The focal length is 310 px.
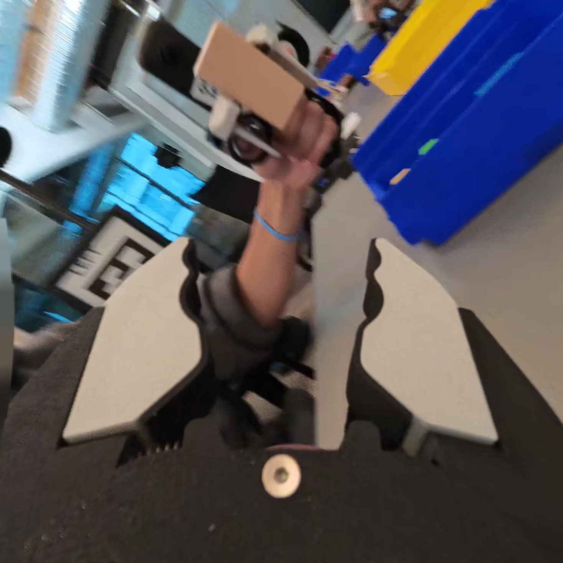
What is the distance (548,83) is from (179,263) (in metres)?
0.351

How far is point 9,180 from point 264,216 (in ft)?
5.649

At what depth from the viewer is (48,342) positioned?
1.332ft

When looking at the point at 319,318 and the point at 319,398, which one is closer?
the point at 319,398

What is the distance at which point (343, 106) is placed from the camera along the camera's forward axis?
157.3 centimetres

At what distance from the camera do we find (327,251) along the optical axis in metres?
0.636

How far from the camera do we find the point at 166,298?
9.2 centimetres

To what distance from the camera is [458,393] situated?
0.067m

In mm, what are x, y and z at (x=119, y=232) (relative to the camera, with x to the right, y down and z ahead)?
(-381, -118, 724)

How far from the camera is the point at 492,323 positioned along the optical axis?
259mm

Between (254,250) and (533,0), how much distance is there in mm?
460

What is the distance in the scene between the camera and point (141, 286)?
96 millimetres

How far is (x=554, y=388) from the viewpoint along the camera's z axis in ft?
0.664

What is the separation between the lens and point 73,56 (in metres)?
2.844

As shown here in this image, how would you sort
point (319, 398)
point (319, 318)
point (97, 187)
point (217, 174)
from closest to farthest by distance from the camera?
point (319, 398) → point (319, 318) → point (217, 174) → point (97, 187)

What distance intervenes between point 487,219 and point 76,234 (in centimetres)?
494.0

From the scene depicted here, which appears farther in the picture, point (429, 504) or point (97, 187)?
point (97, 187)

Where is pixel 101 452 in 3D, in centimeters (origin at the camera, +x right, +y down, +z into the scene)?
(-3.2, 3.0, 5.8)

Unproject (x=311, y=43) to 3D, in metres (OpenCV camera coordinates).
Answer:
(0.404, -3.261, 4.002)

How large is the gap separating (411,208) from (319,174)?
2.180 ft

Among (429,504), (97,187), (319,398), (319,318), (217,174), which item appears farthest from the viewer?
(97,187)

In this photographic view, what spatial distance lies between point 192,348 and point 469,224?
35.9 centimetres

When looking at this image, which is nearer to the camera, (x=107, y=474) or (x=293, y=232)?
(x=107, y=474)
